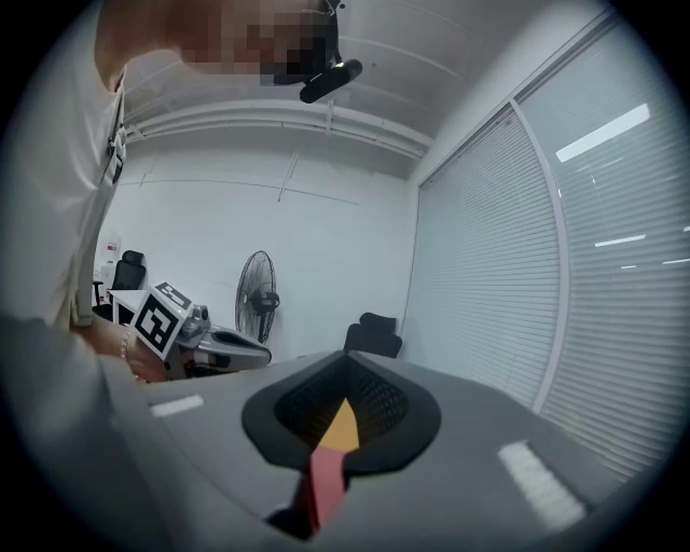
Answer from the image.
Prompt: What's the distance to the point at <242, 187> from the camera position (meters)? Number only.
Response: 1.459

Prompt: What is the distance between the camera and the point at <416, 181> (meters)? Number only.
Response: 1.487

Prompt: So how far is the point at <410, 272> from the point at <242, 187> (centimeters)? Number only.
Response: 194.1

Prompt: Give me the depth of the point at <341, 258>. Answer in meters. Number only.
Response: 1.584

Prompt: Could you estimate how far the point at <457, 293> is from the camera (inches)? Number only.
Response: 33.1

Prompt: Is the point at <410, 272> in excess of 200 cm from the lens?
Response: No.

